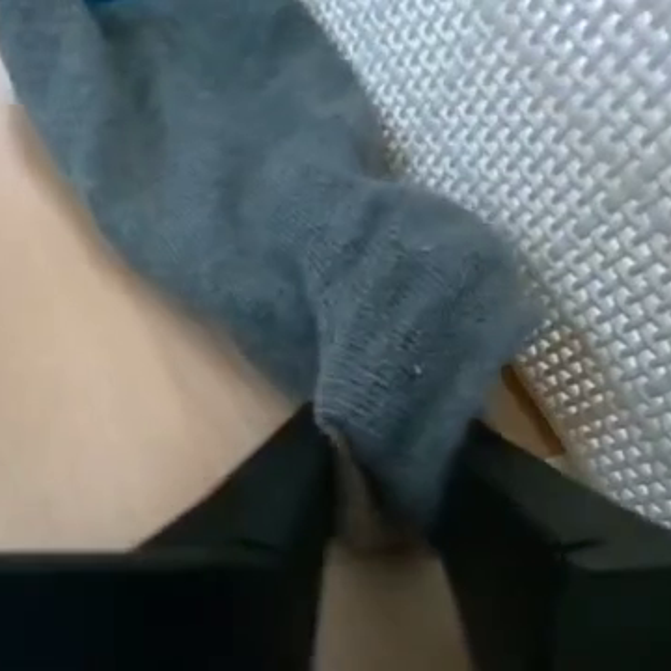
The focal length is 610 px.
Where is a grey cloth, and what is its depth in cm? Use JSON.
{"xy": [192, 95], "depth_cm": 12.6}
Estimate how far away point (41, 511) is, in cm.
9.6
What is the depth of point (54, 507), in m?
0.096
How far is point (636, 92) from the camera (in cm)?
8.2
